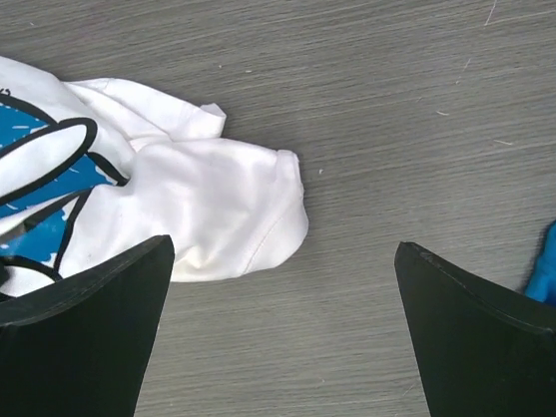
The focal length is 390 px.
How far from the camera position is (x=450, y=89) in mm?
271

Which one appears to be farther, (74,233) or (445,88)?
(445,88)

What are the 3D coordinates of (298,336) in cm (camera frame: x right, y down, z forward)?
(1.6, 9.6, 29.2)

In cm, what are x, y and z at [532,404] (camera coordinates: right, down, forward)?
(4.5, 3.5, 6.8)

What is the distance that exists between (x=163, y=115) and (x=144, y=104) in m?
0.018

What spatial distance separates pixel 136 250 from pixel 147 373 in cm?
21.8

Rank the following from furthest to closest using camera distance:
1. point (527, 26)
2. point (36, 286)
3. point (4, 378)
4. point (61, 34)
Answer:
point (61, 34), point (527, 26), point (36, 286), point (4, 378)

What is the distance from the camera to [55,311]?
0.264 ft

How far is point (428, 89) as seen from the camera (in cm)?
27.2

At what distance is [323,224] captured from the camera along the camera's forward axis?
0.286 metres

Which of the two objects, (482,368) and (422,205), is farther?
(422,205)

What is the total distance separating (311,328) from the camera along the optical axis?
291 millimetres

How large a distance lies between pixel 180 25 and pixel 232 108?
7.4 centimetres

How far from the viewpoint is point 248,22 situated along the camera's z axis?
11.23 inches

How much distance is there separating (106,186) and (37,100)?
0.258 feet

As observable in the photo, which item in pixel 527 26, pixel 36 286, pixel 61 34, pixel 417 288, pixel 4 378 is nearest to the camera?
pixel 4 378

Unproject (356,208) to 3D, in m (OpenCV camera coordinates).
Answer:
(0.057, 0.000, 0.283)

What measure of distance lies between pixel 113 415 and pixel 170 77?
0.246 meters

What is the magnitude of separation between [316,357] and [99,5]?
31.3cm

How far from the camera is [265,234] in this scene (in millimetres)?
259

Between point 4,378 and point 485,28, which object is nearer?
point 4,378

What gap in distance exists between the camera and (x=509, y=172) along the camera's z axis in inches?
10.59

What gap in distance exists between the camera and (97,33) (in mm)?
298
